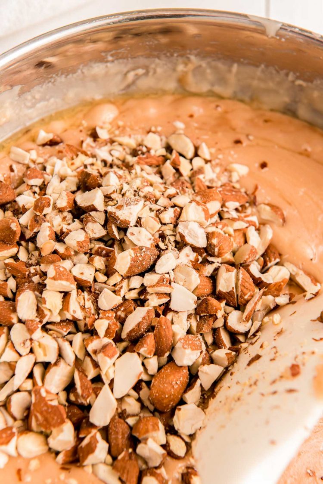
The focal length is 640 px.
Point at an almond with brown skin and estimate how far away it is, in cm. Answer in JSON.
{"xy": [168, 386], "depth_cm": 26.7}
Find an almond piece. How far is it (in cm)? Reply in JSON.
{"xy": [126, 373], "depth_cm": 26.8}
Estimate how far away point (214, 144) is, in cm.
32.8
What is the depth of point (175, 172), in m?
0.32
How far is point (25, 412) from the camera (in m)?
0.27
